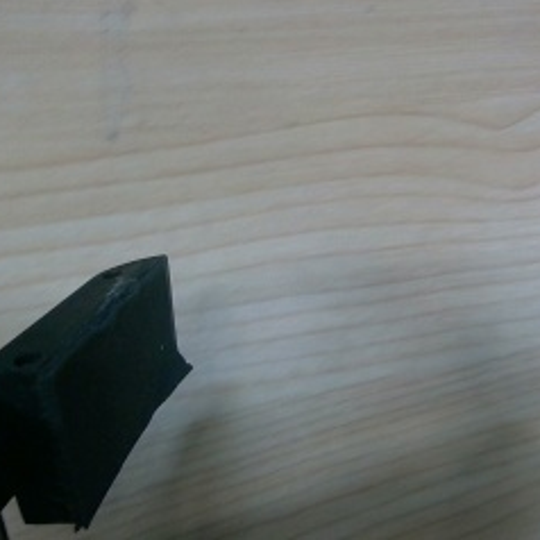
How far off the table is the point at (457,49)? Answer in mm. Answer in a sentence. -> Its height is 0 millimetres.
